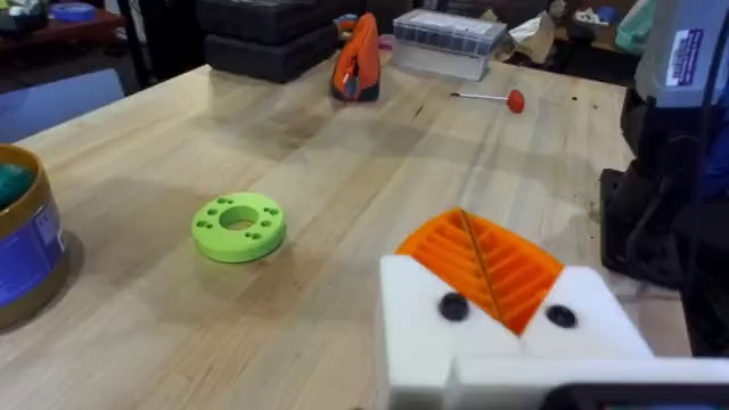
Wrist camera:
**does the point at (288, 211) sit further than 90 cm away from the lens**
no

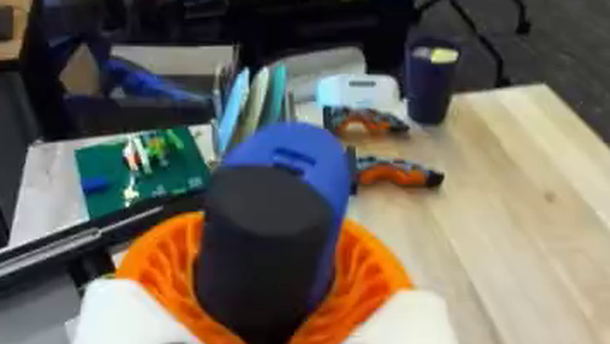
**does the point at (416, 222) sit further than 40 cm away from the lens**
yes

